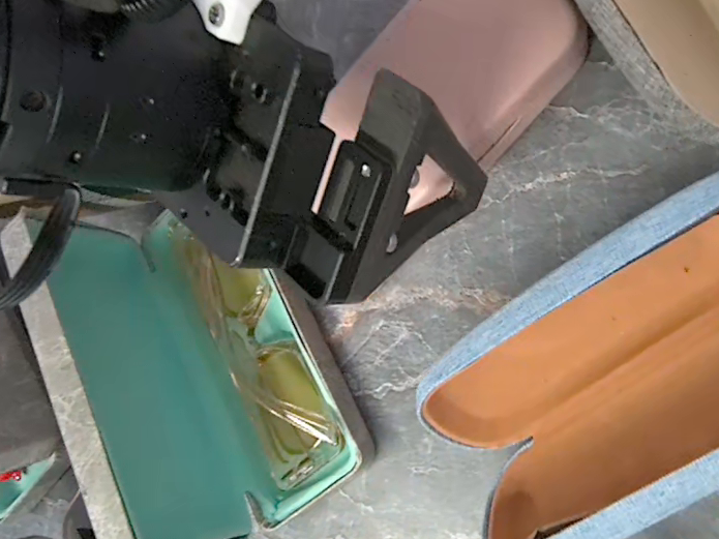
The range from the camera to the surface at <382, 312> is 12.9 inches.
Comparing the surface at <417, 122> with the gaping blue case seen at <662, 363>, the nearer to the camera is the surface at <417, 122>.
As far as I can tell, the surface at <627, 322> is 10.1 inches from the camera.
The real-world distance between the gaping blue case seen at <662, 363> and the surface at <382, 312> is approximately 5.2 inches.
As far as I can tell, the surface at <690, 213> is 8.2 inches from the camera.
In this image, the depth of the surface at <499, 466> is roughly 11.5 inches.
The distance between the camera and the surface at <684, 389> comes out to 9.4 inches.
